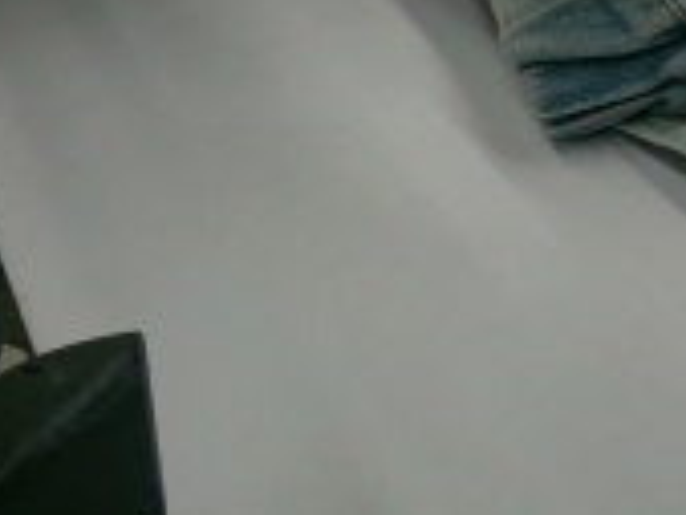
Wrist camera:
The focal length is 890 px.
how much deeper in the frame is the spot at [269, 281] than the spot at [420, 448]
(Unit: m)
0.036 m

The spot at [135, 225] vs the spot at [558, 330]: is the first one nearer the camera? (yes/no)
no

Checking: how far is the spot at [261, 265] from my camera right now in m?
0.214 m

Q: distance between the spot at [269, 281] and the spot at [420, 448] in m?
0.058 m

